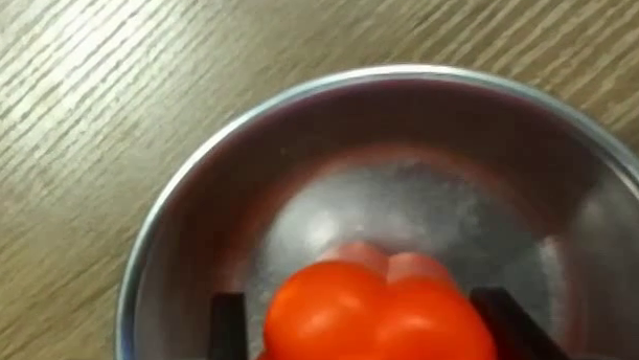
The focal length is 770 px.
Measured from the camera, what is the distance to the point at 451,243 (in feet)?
0.669

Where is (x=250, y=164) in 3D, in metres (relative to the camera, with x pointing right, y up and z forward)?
(-0.016, 0.004, 0.183)

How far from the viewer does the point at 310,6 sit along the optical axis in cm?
20.5

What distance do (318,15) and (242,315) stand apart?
91 mm

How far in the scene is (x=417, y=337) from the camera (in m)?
0.142

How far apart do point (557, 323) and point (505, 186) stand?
3.8cm

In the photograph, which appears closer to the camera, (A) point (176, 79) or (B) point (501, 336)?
(B) point (501, 336)

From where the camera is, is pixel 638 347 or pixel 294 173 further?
pixel 294 173

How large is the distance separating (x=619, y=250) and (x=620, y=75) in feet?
0.148

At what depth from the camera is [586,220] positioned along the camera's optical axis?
7.53 inches

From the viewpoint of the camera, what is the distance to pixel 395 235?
0.674 ft

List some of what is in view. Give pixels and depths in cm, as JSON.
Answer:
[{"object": "silver bowl", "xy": [429, 115], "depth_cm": 19.0}, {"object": "red-orange bell pepper", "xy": [371, 341], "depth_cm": 14.2}]

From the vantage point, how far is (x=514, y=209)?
20.2 cm

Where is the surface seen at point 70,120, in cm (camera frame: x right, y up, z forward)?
(-7.0, 1.7, 21.1)

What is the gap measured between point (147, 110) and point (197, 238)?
0.149 ft

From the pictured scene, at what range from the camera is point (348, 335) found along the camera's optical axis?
0.466 feet

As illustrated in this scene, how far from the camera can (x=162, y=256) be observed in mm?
169
